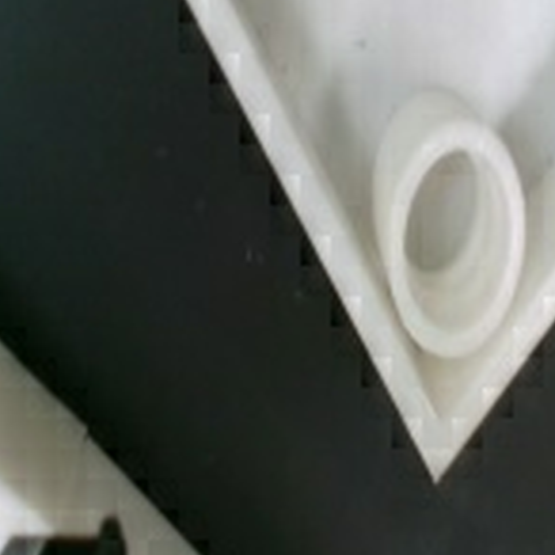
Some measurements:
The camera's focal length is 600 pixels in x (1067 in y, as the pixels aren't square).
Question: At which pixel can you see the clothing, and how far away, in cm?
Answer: I can't tell, because I don't see any clothing.

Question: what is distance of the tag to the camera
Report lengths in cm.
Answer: I can't spot any tag.

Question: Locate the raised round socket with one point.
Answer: x=450, y=233

